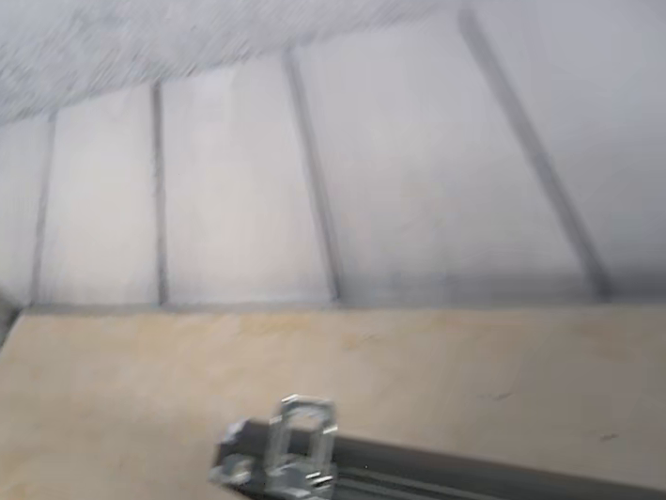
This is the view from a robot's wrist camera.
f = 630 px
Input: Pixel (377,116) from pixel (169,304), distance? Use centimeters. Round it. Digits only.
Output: 34
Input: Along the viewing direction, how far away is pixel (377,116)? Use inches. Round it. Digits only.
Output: 20
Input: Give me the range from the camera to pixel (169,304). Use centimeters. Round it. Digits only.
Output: 71
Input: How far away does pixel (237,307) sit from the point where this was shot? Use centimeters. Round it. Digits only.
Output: 67
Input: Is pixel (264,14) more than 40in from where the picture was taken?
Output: nope
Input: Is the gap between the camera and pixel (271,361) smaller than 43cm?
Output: nope
